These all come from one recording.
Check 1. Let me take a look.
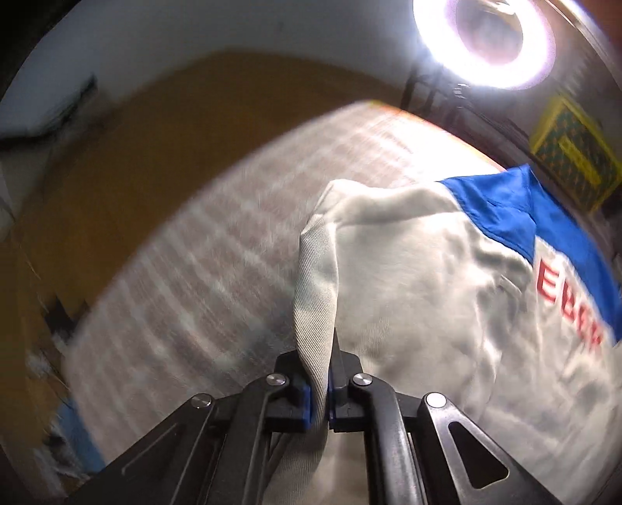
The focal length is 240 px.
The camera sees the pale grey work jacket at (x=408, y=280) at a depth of 17 centimetres.
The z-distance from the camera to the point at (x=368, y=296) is 17 centimetres.
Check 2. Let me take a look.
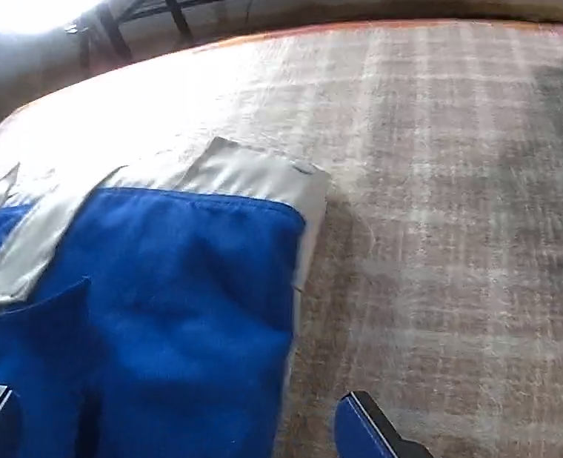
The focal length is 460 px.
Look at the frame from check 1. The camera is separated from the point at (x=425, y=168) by 25 centimetres.
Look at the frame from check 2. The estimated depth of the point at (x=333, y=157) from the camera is 31 centimetres.
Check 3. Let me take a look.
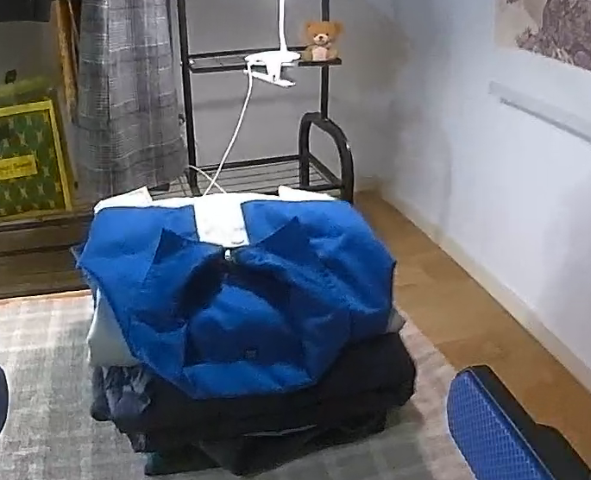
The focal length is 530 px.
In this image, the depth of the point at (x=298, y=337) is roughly 47 centimetres.
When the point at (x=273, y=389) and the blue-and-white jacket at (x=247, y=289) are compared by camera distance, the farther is the blue-and-white jacket at (x=247, y=289).
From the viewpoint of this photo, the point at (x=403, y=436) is 51 centimetres away.
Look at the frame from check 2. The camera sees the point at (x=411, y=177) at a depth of 28 centimetres.
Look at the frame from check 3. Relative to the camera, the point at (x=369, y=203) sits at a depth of 185 centimetres.
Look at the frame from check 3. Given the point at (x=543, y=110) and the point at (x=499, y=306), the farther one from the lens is the point at (x=499, y=306).
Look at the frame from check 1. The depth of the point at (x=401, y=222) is 19 centimetres.
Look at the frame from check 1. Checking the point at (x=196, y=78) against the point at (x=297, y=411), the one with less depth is the point at (x=297, y=411).
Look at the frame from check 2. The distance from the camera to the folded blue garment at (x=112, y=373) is 18 centimetres.
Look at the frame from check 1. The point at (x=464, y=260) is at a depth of 18 centimetres.
